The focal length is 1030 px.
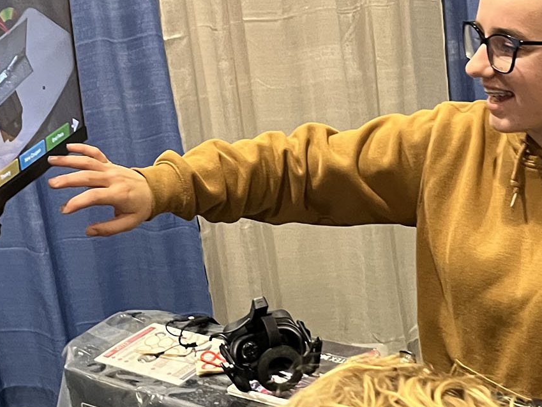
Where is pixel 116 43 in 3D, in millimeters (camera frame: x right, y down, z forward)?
(-381, -396, 2664)

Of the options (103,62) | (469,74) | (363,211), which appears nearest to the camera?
(469,74)

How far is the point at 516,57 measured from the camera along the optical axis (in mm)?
1287

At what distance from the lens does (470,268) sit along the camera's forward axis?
1316 millimetres

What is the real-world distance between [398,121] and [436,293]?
256mm

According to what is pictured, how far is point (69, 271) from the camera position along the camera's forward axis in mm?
2855

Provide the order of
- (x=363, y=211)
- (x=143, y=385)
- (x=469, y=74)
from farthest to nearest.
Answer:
(x=143, y=385)
(x=363, y=211)
(x=469, y=74)

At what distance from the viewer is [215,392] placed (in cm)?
198

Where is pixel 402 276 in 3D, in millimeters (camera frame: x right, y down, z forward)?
(371, 205, 2900)

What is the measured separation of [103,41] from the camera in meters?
2.66

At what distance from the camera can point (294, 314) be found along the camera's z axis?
2.95 metres

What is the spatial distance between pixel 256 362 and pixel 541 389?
0.72 metres

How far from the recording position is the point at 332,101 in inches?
109

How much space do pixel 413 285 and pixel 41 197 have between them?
1.03m

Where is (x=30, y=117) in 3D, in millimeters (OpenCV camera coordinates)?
(-354, -126, 1596)

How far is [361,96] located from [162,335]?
897 mm

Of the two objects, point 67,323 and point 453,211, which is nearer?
point 453,211

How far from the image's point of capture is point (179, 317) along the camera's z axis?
2.30m

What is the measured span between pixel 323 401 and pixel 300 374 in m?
1.23

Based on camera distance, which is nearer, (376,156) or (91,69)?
(376,156)

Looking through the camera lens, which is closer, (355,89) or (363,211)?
(363,211)

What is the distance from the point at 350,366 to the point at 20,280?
2.25 meters

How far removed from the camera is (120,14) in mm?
2645
